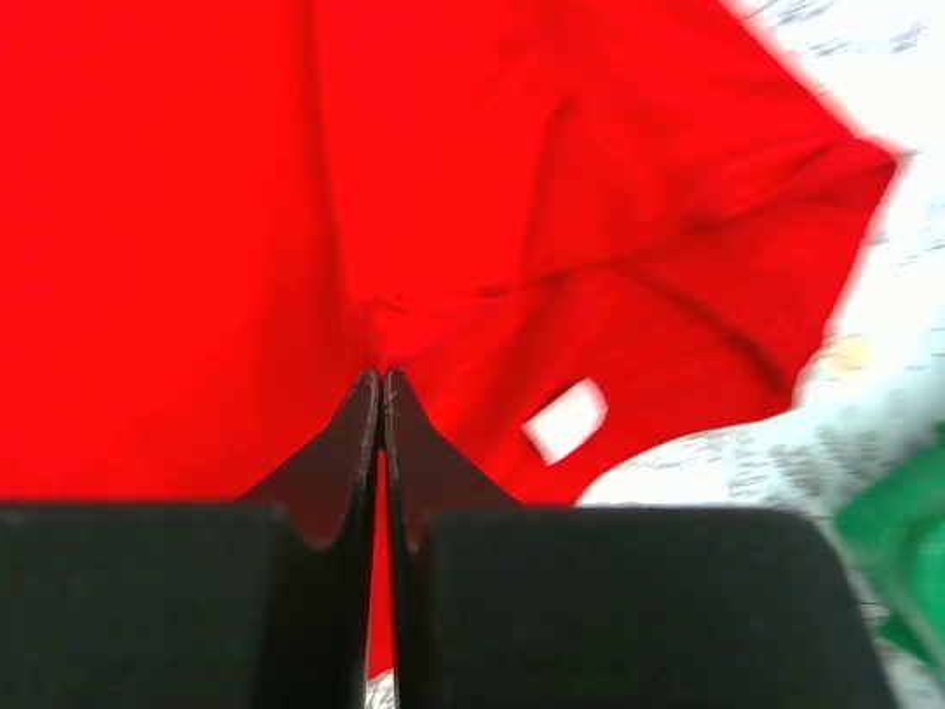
Carrying the red cloth at [145, 199] to the white care label means a horizontal move to the right in the frame.
The vertical direction in the picture that takes the white care label to the red cloth at [145, 199] is up.
